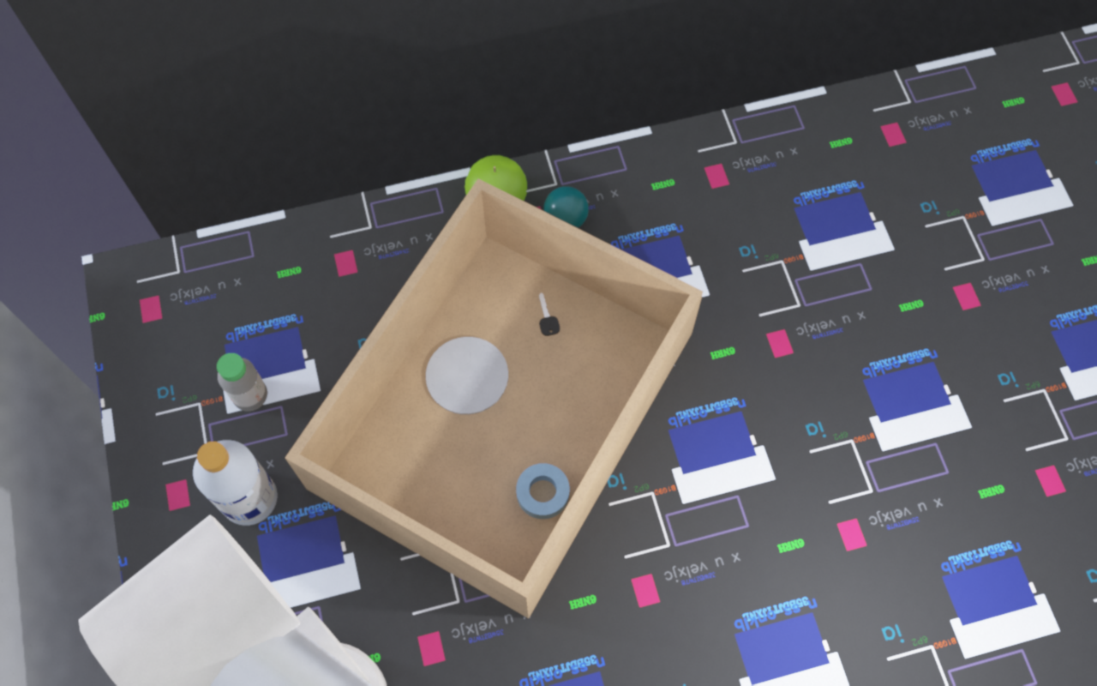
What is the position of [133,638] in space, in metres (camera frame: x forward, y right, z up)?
(0.698, -0.250, -0.178)

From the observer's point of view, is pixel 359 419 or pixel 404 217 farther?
pixel 404 217

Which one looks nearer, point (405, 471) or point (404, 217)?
point (405, 471)

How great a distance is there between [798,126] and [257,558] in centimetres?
88.4

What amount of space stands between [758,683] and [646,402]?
0.33 meters

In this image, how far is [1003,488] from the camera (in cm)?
135.4

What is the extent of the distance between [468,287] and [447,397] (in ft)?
0.49

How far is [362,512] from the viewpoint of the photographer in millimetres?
1282

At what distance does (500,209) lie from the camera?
4.574ft

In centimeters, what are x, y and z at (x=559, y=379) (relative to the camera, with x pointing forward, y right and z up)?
(140.5, 1.3, -4.4)

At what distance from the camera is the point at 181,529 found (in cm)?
133.6

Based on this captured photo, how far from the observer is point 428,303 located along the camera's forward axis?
1401 millimetres

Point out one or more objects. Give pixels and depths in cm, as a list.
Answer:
- ball [567,206]: 144.1 cm

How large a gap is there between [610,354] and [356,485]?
1.123 feet

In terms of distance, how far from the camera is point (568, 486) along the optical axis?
133.3cm

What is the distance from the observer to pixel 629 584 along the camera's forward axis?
1.31 m

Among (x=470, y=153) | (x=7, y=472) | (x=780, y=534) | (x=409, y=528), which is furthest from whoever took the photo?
(x=470, y=153)

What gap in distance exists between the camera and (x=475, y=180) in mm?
1444
